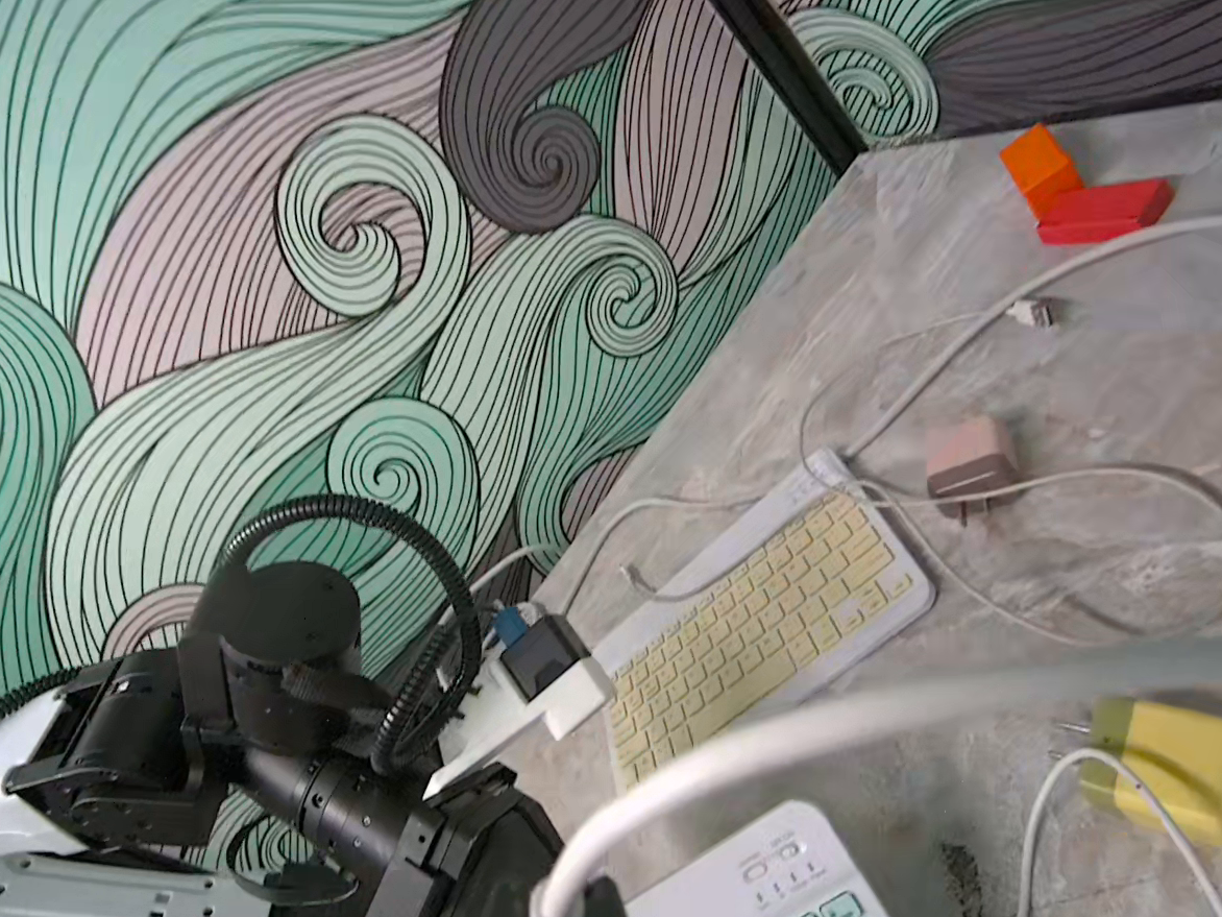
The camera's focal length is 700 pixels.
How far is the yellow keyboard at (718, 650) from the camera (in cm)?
48.6
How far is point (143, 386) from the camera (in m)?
0.637
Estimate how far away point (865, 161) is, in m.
0.675
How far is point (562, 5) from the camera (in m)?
0.639
